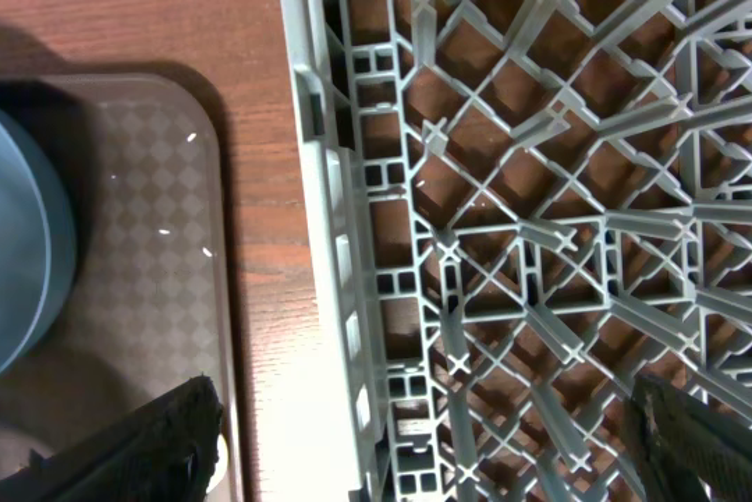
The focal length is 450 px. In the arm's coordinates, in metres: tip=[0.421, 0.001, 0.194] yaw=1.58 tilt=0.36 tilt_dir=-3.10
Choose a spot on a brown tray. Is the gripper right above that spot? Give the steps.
Brown tray: pixel (120, 126)
Where the gripper would land: (419, 284)
Error right in the picture ~ -0.192 m
Error up in the picture ~ 0.098 m
Picture right, in the arm's axes = (cos(yaw), sin(yaw)) = (cos(1.58), sin(1.58)) = (-0.009, 1.000)
Picture up, in the arm's axes = (-sin(yaw), cos(yaw)) = (-1.000, -0.009)
Move = error right * picture right + error up * picture up = -0.192 * (-0.009, 1.000) + 0.098 * (-1.000, -0.009) = (-0.096, -0.193) m
Target = tip + move = (0.421, 0.001) + (-0.096, -0.193) = (0.325, -0.192) m
Distance to move = sqrt((-0.096)**2 + (-0.193)**2) = 0.216 m
Lined up (within 0.02 m)? 0.216 >= 0.02, so no
